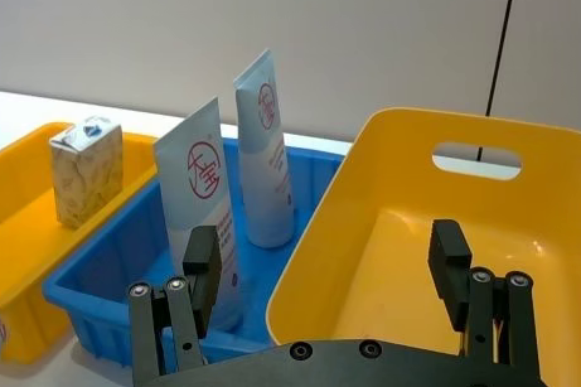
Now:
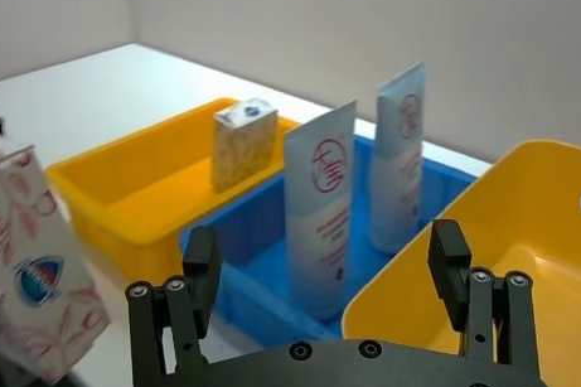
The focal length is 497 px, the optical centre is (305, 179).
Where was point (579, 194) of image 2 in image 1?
[429, 152]
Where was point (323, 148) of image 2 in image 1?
[194, 152]
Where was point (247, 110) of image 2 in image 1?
[87, 130]
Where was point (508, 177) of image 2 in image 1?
[368, 149]
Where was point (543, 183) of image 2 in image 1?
[397, 148]
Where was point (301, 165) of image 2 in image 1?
[177, 174]
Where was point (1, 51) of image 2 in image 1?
out of view
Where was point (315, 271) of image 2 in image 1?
hidden
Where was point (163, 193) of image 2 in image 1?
[0, 243]
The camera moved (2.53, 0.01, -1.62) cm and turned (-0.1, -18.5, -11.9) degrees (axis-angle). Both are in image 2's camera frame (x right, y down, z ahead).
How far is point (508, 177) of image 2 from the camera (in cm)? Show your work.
In image 1: (368, 149)
Lens distortion: small
With the camera's turn undone = (368, 149) rotated by (0.1, 18.5, 11.9) degrees = (549, 178)
Parallax in x = 549 - 508 = 41 px
Pixels from centre = 549 - 305 = 244 px
Depth = (focal length * move right - pixels from centre * move ahead) / parallax = (497 * 2.53 - 244 * (-1.62)) / 41 = (1257.41 - (-395.28)) / 41 = 1652.69 / 41 = 40.3 cm
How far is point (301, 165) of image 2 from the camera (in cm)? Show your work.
In image 1: (177, 174)
Lens distortion: small
With the camera's turn undone = (177, 174) rotated by (0.1, 18.5, 11.9) degrees = (343, 164)
Parallax in x = 343 - 301 = 42 px
Pixels from centre = 343 - 305 = 38 px
Depth = (focal length * move right - pixels from centre * move ahead) / parallax = (497 * 2.53 - 38 * (-1.62)) / 42 = (1257.41 - (-61.56)) / 42 = 1318.97 / 42 = 31.4 cm
